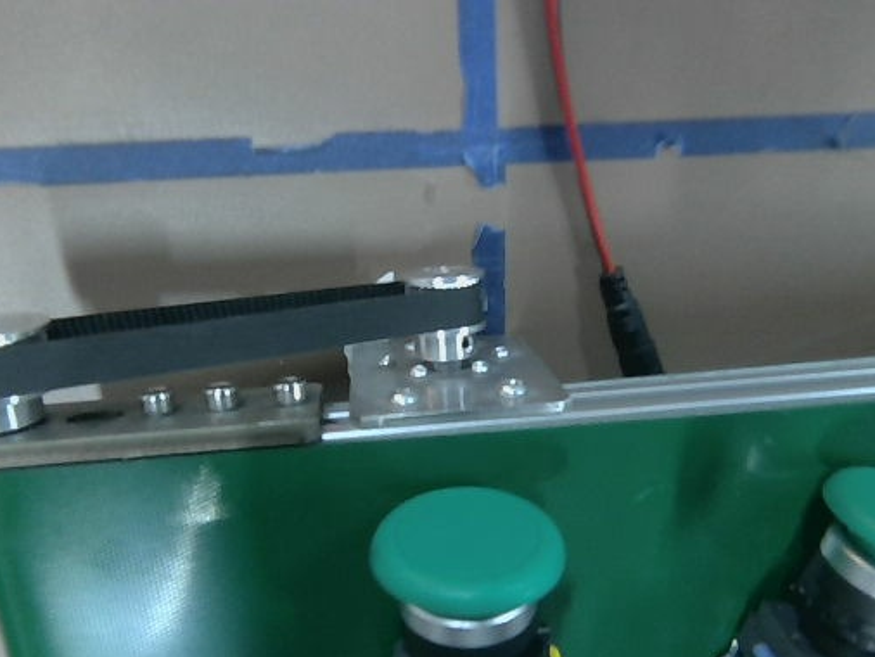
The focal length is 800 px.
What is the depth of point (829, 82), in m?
0.22
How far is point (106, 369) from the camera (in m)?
0.17
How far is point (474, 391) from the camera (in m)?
0.18
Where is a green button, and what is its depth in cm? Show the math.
Location: (460, 552)
Edge pixels: (370, 553), (564, 553)
Size in pixels = 564 - 370 = 194 px
Real size ~ 4.0 cm
Distance from the camera = focal length * real size / size in pixels = 800 * 4.0 / 194 = 16.5 cm
